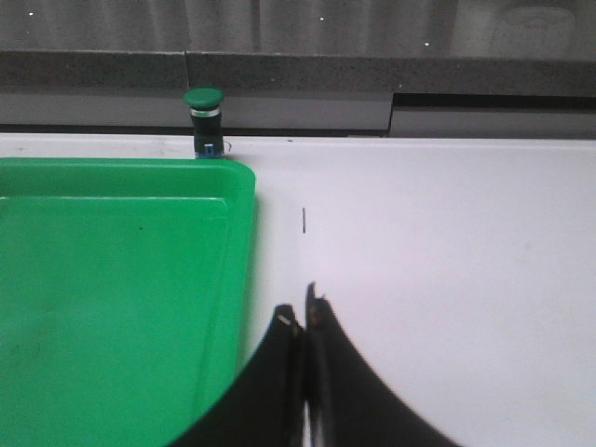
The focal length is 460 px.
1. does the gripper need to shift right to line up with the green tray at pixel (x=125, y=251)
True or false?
false
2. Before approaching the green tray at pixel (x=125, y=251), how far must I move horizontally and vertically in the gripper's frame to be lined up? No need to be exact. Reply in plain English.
In the tool frame, pointing the fingers straight at the green tray at pixel (x=125, y=251) calls for a shift of 0.14 meters left and 0.08 meters down.
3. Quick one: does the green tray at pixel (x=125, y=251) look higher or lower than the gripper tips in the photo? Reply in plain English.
The green tray at pixel (x=125, y=251) is higher in the photo.
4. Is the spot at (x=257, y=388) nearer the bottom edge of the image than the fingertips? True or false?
True.
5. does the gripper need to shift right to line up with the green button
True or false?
false
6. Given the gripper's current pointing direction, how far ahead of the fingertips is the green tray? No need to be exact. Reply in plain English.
Only counting the approach direction, the green tray is forward of the fingertip plane by 0.23 meters.
